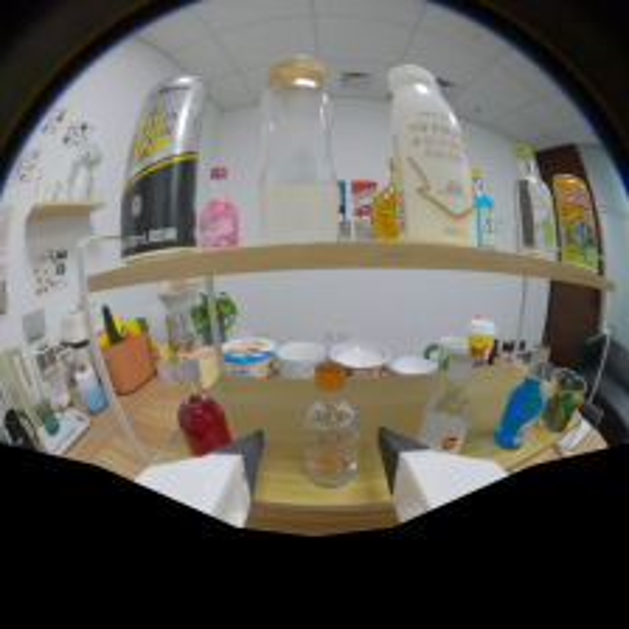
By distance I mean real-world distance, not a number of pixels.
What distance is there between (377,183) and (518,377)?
184.1cm

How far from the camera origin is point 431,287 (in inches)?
74.91

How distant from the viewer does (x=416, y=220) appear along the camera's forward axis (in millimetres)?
121

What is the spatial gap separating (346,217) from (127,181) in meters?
1.874

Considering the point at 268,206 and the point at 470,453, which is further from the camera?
the point at 470,453

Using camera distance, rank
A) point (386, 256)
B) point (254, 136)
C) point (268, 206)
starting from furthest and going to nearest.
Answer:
point (254, 136) > point (268, 206) > point (386, 256)

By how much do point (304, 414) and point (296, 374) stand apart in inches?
11.85

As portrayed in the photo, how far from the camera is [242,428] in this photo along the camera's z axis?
22.5 cm

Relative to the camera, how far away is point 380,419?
232 mm

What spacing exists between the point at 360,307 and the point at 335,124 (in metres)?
1.611

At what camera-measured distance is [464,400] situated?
0.462 ft

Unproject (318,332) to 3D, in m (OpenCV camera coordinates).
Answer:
(0.034, 0.139, 2.052)

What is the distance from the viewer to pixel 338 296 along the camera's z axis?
1.964 metres

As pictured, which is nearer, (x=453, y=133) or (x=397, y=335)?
(x=453, y=133)

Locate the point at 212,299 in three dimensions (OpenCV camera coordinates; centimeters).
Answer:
(-13.6, -2.3, 30.5)

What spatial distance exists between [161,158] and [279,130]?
0.071 meters

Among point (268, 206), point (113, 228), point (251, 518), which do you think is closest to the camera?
point (268, 206)

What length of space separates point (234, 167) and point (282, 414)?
2.117 metres

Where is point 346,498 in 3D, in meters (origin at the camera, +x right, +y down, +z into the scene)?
(0.023, 0.133, 0.141)

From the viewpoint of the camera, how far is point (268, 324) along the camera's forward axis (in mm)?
2054

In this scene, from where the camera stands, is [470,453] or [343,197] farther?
[343,197]

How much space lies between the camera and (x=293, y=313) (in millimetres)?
2020

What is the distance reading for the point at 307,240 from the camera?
0.120 metres
